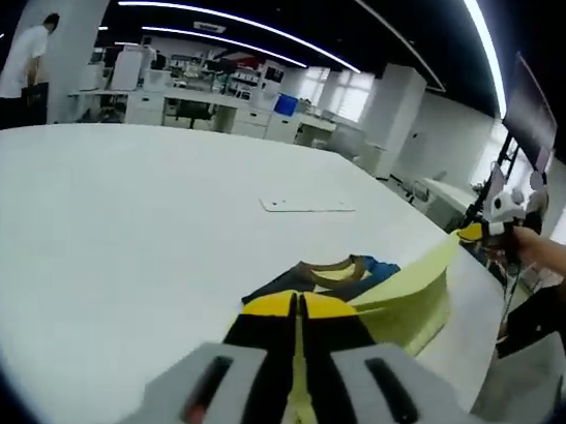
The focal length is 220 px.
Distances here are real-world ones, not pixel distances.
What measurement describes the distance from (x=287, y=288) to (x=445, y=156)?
5178 mm

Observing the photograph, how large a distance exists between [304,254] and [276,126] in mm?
2260

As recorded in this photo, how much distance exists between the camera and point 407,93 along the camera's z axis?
335.1 centimetres

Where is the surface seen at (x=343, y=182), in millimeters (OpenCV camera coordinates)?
(235, -115, 831)

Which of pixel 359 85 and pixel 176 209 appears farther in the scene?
pixel 359 85

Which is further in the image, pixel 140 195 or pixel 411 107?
pixel 411 107

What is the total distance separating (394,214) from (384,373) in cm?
76.3

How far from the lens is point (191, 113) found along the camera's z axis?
2743 mm

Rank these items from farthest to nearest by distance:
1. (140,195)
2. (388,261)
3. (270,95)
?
(270,95) > (388,261) > (140,195)

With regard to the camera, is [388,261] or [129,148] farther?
[129,148]

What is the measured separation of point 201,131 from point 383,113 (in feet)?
13.534

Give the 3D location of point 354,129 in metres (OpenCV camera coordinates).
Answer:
(0.918, -1.063, 2.583)

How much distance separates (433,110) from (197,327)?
5.773 meters

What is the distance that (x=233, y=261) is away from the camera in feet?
1.073

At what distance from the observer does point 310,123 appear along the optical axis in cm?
274.4

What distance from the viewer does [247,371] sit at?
5.2cm

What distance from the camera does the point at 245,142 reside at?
0.913m

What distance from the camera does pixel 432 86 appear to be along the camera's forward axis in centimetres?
358.8

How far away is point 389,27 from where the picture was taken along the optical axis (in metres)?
2.031

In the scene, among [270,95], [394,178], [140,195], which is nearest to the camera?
[140,195]

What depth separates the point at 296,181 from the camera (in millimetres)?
680

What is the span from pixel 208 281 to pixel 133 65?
2.223 metres

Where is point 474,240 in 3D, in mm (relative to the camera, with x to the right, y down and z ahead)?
(331, 55, 269)
